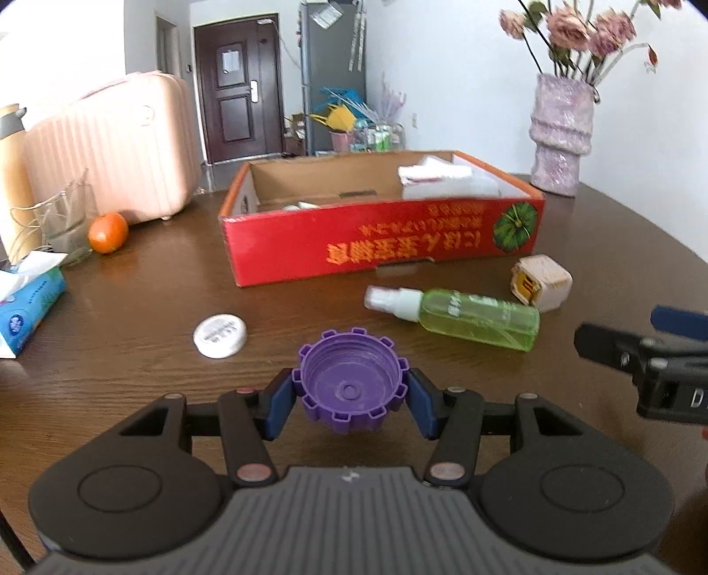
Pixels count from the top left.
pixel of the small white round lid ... 219,334
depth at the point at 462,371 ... 212mm
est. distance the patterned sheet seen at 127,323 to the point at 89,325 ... Not in frame
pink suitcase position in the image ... 119,146
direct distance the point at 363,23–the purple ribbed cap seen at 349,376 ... 3165mm
